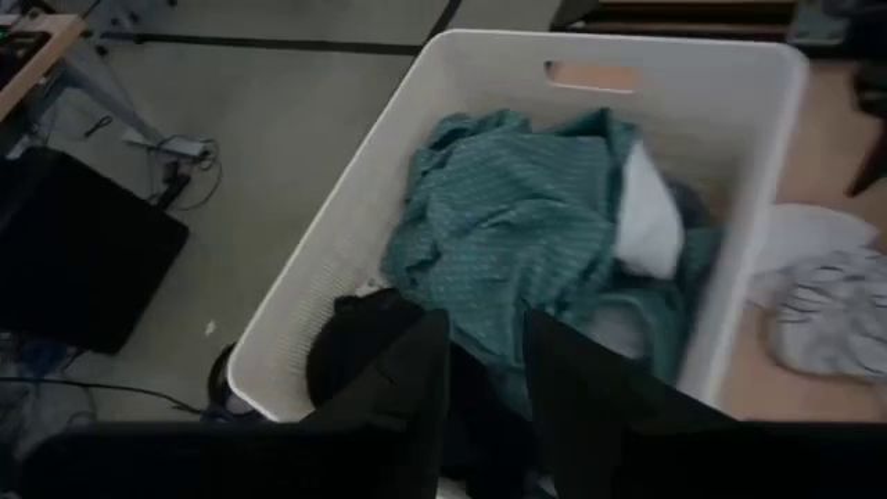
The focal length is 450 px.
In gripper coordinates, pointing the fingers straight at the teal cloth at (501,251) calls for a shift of 3 cm to the right and 6 cm down.
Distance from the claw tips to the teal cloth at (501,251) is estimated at 25 cm.
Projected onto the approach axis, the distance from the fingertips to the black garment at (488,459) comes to 15 cm.
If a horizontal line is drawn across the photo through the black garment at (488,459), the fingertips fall above it.
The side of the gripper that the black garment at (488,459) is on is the right.
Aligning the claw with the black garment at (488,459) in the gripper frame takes 2 cm to the right and 19 cm down.
